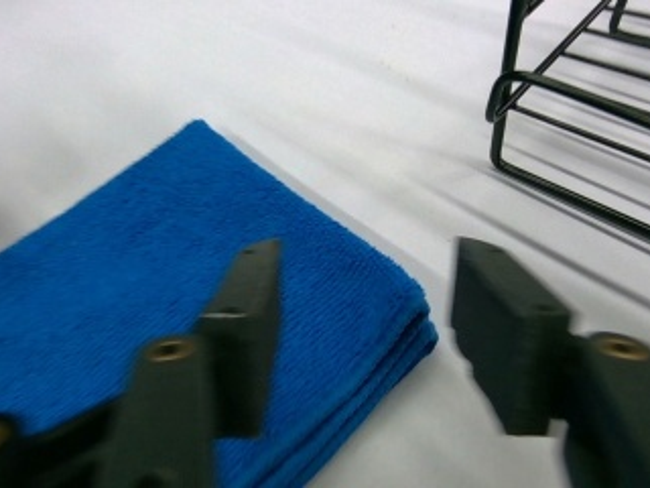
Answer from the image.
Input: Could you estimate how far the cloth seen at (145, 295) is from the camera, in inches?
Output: 6.5 in.
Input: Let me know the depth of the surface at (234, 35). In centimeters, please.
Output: Estimated at 27.9 cm.
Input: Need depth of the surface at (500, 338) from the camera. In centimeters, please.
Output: The camera is 7.7 cm from the surface at (500, 338).
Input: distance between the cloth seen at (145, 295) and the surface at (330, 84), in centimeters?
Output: Best guess: 14.3 cm.
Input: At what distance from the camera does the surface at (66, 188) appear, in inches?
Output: The camera is 8.9 in from the surface at (66, 188).
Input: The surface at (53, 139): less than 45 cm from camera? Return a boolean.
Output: True
